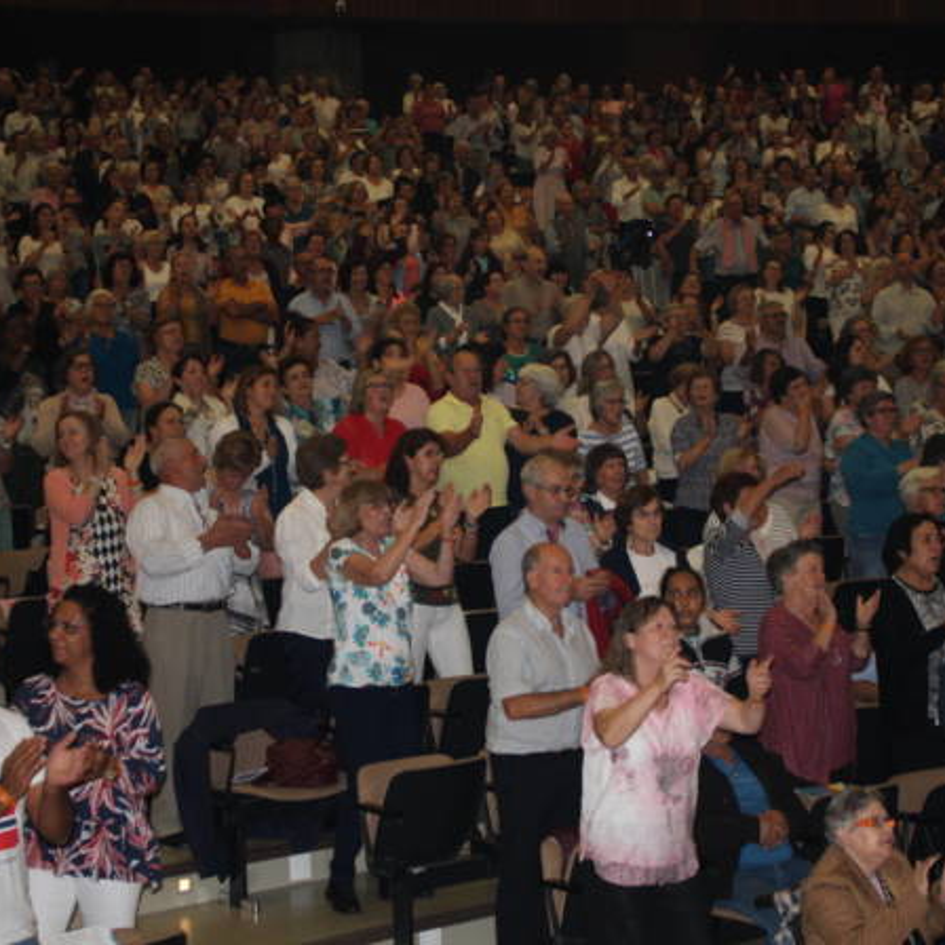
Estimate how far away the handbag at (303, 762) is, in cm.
642.6
